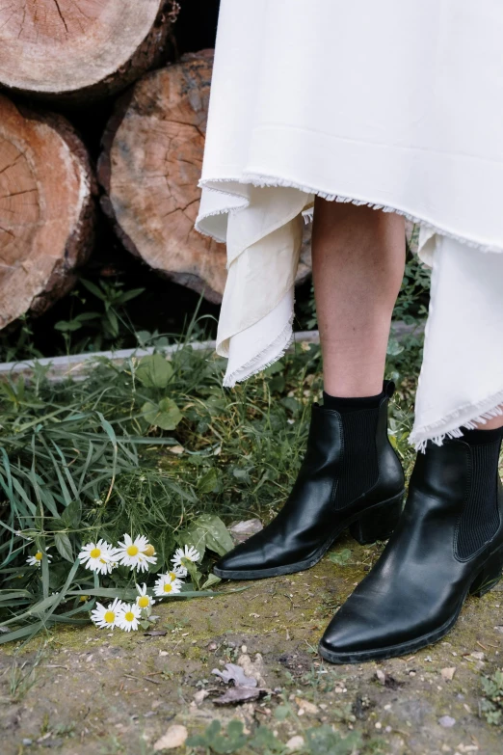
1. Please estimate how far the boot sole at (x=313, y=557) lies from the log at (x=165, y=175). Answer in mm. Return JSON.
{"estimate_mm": 707}
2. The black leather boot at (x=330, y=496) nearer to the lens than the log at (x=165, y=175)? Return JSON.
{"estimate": true}
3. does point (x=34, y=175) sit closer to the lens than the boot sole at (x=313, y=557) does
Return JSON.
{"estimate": false}
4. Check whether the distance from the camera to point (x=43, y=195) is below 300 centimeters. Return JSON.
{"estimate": true}
